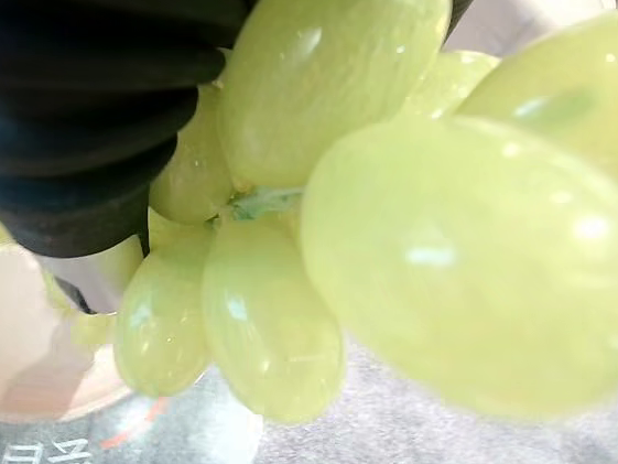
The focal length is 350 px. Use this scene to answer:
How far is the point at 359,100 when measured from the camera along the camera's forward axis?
0.061 meters

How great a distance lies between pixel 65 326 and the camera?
19.2 cm

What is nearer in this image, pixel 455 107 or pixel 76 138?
pixel 76 138

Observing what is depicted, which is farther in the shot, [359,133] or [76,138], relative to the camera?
[359,133]

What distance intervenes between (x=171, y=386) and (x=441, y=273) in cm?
8.0

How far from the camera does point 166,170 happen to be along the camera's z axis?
0.259 feet

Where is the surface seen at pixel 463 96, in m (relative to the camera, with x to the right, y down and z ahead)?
(0.027, -0.024, 0.066)

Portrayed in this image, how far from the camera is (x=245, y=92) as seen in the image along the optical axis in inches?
2.55

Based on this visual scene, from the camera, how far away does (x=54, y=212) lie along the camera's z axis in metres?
0.061

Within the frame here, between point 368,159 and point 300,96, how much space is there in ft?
0.054

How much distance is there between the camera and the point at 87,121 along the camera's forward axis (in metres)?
0.045

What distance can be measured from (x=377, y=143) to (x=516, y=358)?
41mm

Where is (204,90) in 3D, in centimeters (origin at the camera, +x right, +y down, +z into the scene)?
(-2.1, -2.9, 7.1)

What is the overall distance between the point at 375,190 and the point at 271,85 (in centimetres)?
2.6

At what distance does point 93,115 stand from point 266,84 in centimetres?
2.9

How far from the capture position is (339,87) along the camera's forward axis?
2.40 inches

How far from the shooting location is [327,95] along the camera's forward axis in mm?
62

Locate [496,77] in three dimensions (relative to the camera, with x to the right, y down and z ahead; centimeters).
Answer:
(3.3, -2.7, 6.5)

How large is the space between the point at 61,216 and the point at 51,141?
2.6 centimetres

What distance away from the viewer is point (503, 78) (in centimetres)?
6.4
